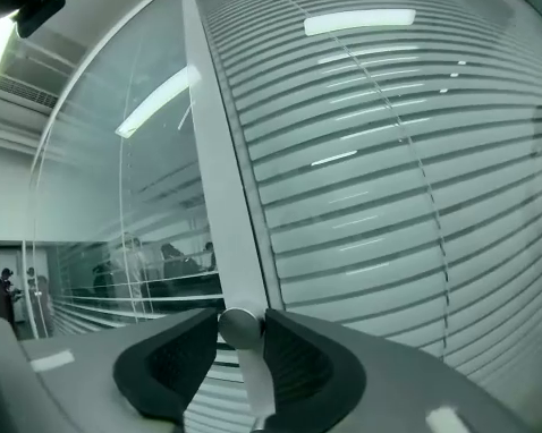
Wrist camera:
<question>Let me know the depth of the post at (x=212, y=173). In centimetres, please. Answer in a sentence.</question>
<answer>The range from the camera to the post at (x=212, y=173) is 13 centimetres.</answer>
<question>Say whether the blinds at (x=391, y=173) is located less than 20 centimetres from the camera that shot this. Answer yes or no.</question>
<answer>yes</answer>
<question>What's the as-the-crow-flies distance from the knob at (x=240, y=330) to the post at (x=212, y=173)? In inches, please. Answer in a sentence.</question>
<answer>Taking depth into account, the knob at (x=240, y=330) and the post at (x=212, y=173) are 5 inches apart.</answer>
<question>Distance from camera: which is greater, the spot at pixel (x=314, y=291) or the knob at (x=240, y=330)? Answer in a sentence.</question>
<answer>Of the spot at pixel (x=314, y=291) and the knob at (x=240, y=330), the camera is farther from the spot at pixel (x=314, y=291).</answer>
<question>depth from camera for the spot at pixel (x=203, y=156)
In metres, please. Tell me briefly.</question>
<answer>The depth of the spot at pixel (x=203, y=156) is 0.14 metres.</answer>
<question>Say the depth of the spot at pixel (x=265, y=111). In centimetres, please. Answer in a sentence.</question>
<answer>From where the picture was taken, the spot at pixel (x=265, y=111) is about 17 centimetres away.</answer>
